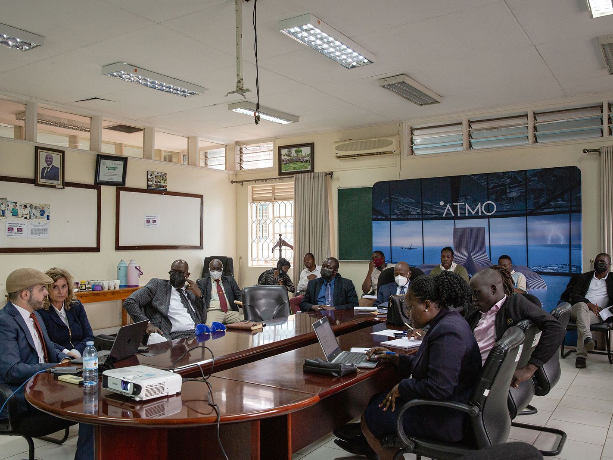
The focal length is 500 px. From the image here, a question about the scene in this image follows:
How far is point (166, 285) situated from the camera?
4.25 metres

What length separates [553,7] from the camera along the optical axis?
3.97 m

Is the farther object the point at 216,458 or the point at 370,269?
the point at 370,269

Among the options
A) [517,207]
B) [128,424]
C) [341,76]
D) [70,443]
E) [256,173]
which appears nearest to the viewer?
[128,424]

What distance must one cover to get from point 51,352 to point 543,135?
20.4 feet

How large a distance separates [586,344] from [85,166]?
260 inches

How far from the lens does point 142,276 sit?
7.49 meters

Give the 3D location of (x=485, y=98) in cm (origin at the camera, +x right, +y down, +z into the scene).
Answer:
(228, -167, 648)

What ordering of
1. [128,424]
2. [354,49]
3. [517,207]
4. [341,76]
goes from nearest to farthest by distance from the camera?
[128,424]
[354,49]
[341,76]
[517,207]

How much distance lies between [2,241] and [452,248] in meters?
5.72

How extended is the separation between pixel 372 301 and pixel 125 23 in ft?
12.7

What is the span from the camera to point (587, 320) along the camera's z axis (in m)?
5.82

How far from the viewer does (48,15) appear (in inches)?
155

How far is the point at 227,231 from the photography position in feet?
29.9

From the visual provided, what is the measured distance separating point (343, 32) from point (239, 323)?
8.69 ft

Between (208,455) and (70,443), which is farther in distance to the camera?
(70,443)

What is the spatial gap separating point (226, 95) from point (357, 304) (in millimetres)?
3037

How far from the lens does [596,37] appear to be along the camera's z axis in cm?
456

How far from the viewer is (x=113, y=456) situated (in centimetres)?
208

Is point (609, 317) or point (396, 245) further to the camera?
point (396, 245)

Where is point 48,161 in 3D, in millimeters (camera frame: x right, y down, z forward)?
(-3272, -867, 6306)

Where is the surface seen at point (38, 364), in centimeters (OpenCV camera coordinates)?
(-144, 72, 266)

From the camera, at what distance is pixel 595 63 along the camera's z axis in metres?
5.18
